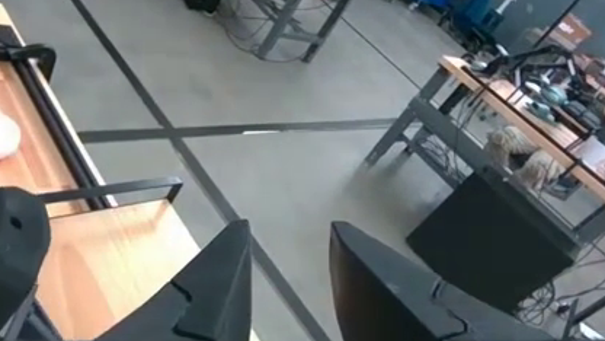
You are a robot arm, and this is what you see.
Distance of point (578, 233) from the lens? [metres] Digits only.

2.646

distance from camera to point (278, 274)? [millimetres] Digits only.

1985

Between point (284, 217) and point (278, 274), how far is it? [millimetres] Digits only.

368

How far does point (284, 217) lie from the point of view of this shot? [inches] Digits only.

90.2

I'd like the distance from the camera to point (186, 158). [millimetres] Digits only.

2198

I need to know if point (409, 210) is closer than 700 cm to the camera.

yes

